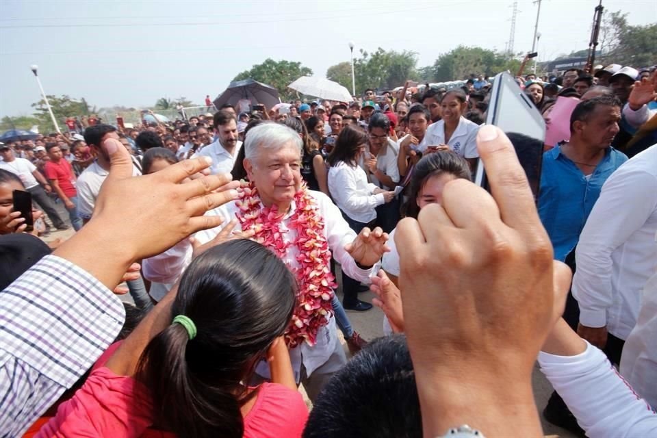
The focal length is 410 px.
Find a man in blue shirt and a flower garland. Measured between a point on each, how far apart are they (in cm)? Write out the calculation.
Man in blue shirt: pixel (577, 197), depth ≈ 175.7 cm
Flower garland: pixel (306, 256), depth ≈ 150.3 cm
Gap in the image plane ≈ 116.9 cm
Depth gap = 175.7 - 150.3 = 25.4 cm
Total distance = √(gap in the image plane² + depth gap²) = √(116.9² + 25.4²) = 119.6 cm
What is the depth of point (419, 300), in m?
0.590
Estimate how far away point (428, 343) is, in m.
0.582
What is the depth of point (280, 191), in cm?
151.9
